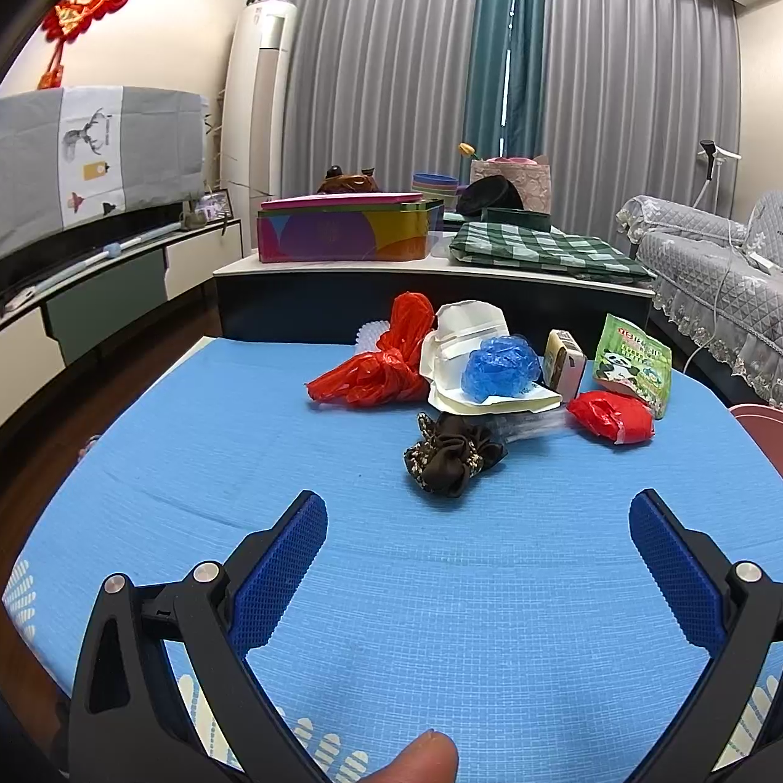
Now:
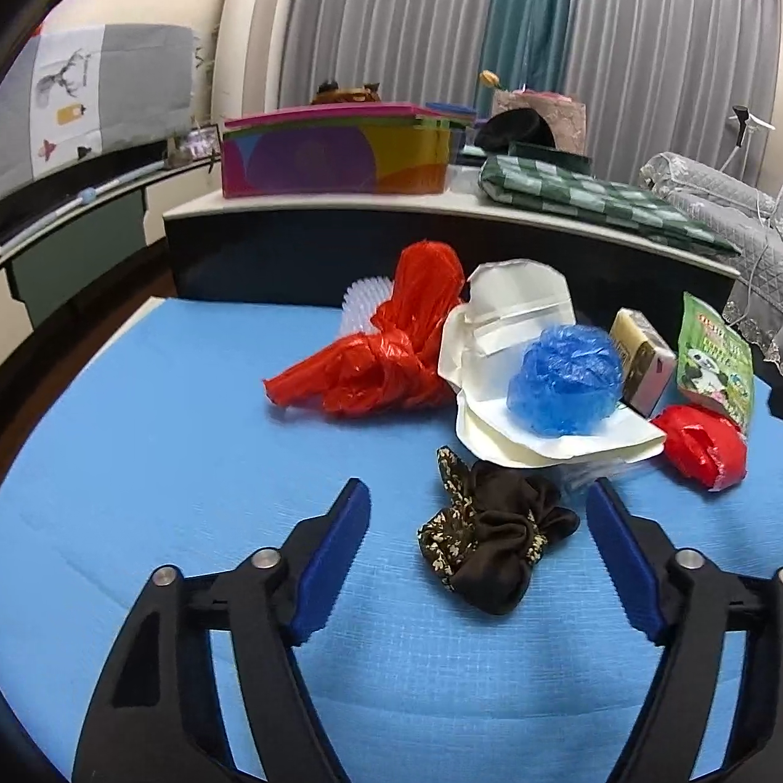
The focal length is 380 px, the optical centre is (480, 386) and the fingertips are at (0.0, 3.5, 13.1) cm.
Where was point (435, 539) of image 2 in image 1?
[413, 455]
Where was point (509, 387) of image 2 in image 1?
[462, 377]
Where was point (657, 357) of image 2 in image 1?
[568, 356]
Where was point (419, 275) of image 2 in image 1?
[405, 313]
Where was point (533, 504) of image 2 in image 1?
[471, 433]
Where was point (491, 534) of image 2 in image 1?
[443, 444]
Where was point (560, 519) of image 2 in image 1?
[490, 445]
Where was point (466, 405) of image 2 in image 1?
[436, 389]
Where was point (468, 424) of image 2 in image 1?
[436, 399]
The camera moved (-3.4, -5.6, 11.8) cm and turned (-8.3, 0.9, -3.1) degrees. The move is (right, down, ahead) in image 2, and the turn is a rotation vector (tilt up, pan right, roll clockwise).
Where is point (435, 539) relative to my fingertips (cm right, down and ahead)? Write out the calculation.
Same point in image 1: (413, 455)
Lens distortion: small
With the camera's turn undone = (413, 455) rotated by (8.3, -0.9, 3.1) degrees = (406, 396)
Disparity in y = 396 - 539 = -143 px
Pixels from centre = 396 - 386 = 10 px
Depth = (focal length * move down - pixels from centre * move ahead) / disparity = (380 * (-5.6) - 10 * 11.8) / (-143) = (-2128 - 118) / (-143) = -2246 / (-143) = 15.7 cm
Right of the camera ~ -2.0 cm
Down from the camera ~ 6.8 cm
From the fingertips = (right, down, depth) - fingertips = (-2.0, 6.8, 15.7) - (0.0, 3.5, 13.1) = (-2.0, 3.3, 2.6) cm
Between the fingers? no
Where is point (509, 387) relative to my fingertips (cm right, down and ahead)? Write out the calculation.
Same point in image 1: (462, 377)
Lens distortion: small
With the camera's turn undone = (462, 377) rotated by (8.3, -0.9, 3.1) degrees = (458, 320)
Disparity in y = 320 - 387 = -67 px
Pixels from centre = 320 - 386 = -66 px
Depth = (focal length * move down - pixels from centre * move ahead) / disparity = (380 * (-5.6) - (-66) * 11.8) / (-67) = (-2128 - (-778.8)) / (-67) = -1349.2 / (-67) = 20.1 cm
Right of the camera = (x - centre x) * depth / focal length = (509 - 480) * 20.1 / 380 = 1.5 cm
Down from the camera = (y - centre y) * depth / focal length = (387 - 386) * 20.1 / 380 = 0.1 cm
From the fingertips = (right, down, depth) - fingertips = (1.5, 0.1, 20.1) - (0.0, 3.5, 13.1) = (1.5, -3.4, 7.0) cm
Between the fingers? no
